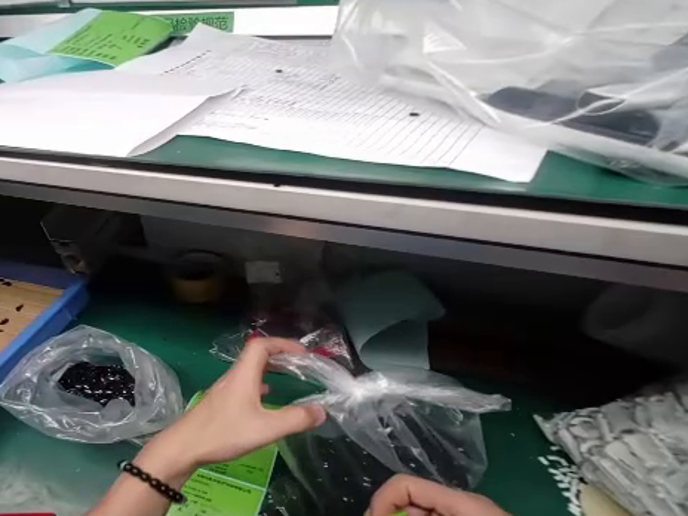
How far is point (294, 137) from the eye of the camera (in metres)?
0.260

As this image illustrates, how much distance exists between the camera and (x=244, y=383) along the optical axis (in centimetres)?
33.4

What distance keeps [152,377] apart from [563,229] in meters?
0.395

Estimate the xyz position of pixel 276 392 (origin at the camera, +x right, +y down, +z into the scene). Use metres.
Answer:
(-0.061, 0.168, 0.437)

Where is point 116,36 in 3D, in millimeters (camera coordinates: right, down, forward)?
(-185, -245, 373)

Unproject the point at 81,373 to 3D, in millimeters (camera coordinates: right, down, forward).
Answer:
(-310, 185, 499)

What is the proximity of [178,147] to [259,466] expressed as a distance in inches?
15.84

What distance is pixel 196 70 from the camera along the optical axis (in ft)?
1.171

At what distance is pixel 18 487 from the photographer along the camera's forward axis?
38.6 cm

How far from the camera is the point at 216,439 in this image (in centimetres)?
29.9

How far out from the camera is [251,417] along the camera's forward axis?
314 mm

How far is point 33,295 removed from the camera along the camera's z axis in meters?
0.613

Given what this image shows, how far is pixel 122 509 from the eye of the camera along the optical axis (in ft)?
0.831

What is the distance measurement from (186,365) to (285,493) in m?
0.213

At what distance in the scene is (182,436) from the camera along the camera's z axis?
0.298 meters
